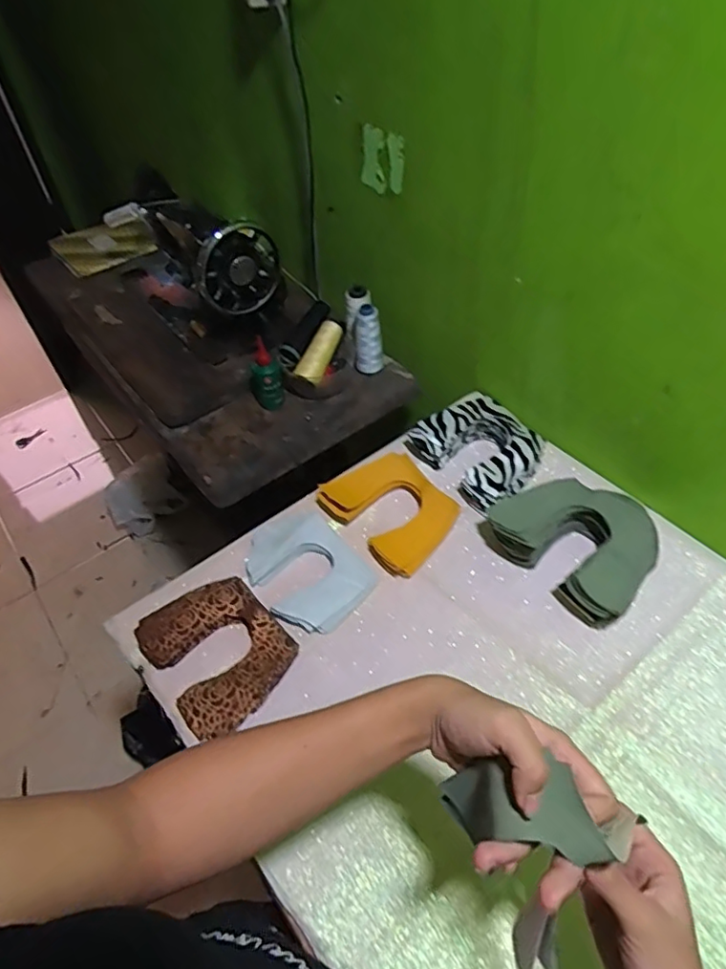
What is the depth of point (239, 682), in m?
0.630
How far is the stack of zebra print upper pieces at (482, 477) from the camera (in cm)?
79.4
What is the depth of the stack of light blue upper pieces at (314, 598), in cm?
69.9
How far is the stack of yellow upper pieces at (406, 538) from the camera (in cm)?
74.9
